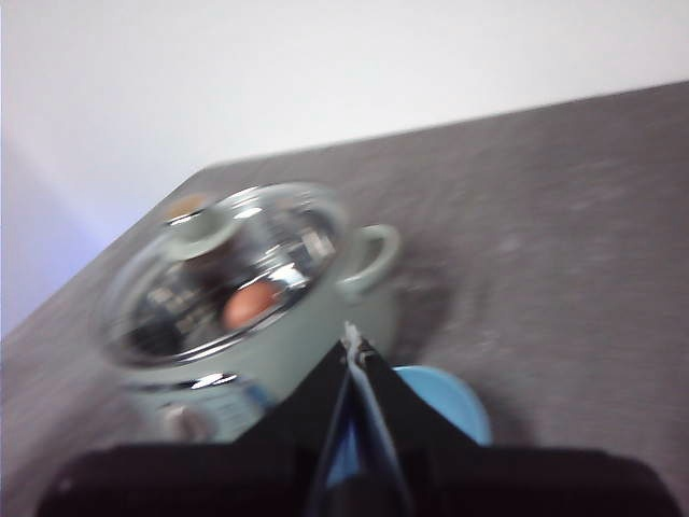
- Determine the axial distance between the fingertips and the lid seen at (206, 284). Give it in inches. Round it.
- Still 14 in.
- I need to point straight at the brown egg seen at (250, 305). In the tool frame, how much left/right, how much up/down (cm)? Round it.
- You'd move 9 cm to the left and 13 cm down.
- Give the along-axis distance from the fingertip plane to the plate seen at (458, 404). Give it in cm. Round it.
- Estimated 16 cm.
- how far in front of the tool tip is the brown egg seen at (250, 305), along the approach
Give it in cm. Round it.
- Estimated 29 cm.
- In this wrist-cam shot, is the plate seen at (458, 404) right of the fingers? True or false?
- true
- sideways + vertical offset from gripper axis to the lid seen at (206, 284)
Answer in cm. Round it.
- In gripper coordinates, pointing the fingers straight at the lid seen at (206, 284) calls for a shift of 15 cm to the left and 14 cm down.
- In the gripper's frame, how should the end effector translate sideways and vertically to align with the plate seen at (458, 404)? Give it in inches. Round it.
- The in-plane displacement from the gripper axis to the plate seen at (458, 404) amounts to 3 in to the right and 6 in down.
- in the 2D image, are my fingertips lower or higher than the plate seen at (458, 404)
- The fingertips are higher in the 2D image.
